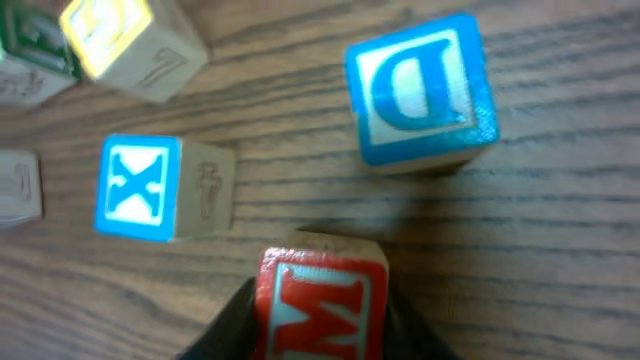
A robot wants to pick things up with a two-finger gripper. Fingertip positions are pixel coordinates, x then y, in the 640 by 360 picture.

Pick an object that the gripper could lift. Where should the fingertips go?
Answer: [[153, 118], [155, 260]]

